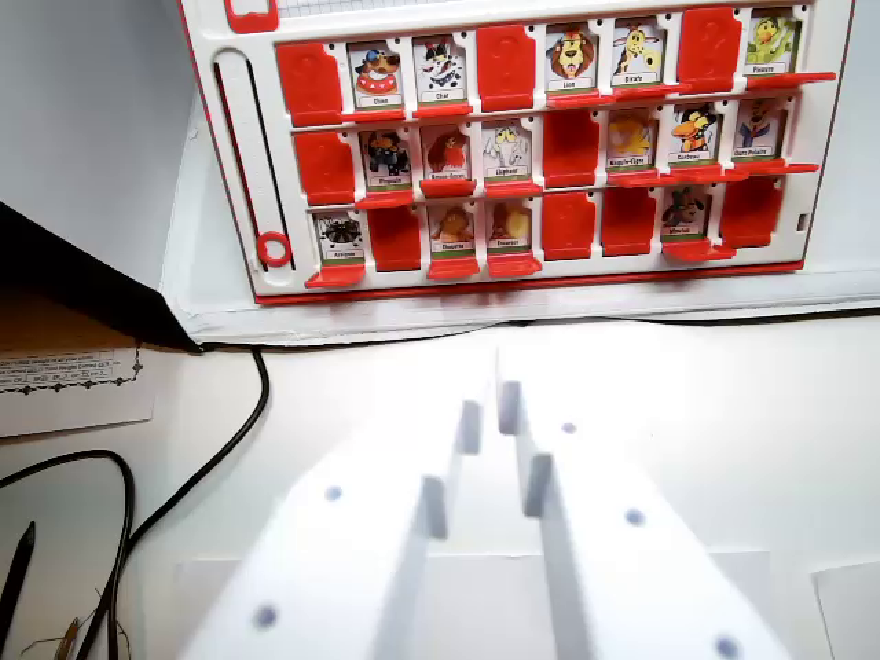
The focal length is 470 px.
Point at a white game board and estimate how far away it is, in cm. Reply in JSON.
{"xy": [220, 165], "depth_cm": 25.3}
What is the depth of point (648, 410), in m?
0.265
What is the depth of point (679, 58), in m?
0.229
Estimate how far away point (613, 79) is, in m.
0.239
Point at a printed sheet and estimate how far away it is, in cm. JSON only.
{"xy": [69, 385], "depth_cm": 28.7}
